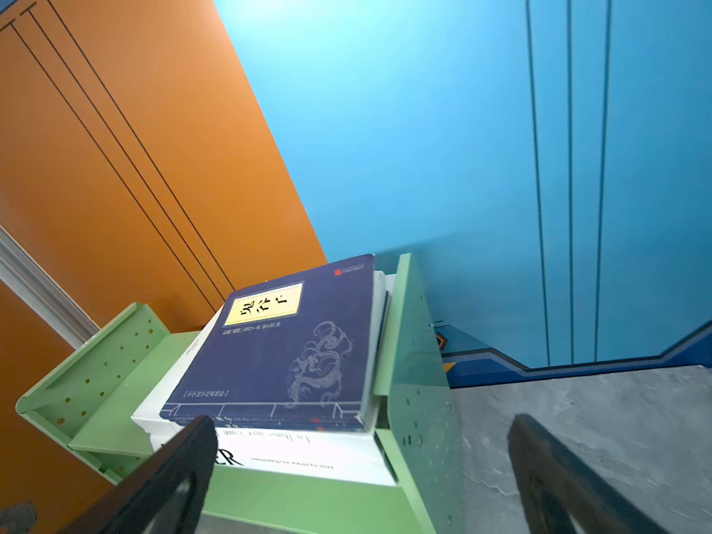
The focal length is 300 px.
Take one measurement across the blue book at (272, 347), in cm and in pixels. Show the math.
Physical size ~ 13.7 cm
Opposite edges: (269, 428), (276, 279)
Apparent size = sqrt((276 - 269)**2 + (428 - 279)**2) = 149 px
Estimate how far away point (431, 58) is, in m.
0.342
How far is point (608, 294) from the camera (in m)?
0.458
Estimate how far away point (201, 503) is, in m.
0.087
